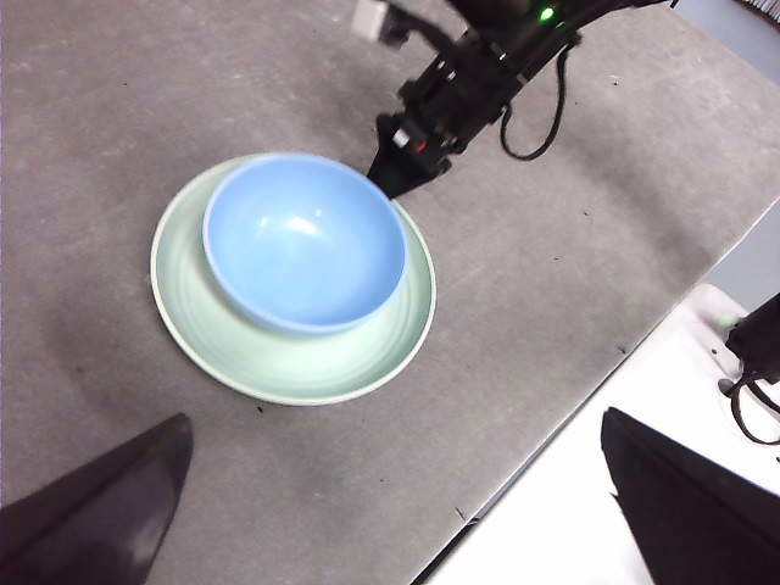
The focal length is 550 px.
[request] Checking: how far is the blue bowl from my camera right now?
[reply] 44.3 cm
[request] From this photo, how wide is the blue bowl?
[reply] 14.7 cm
[request] How much distance separates the camera from the green plate?
[reply] 39.7 cm
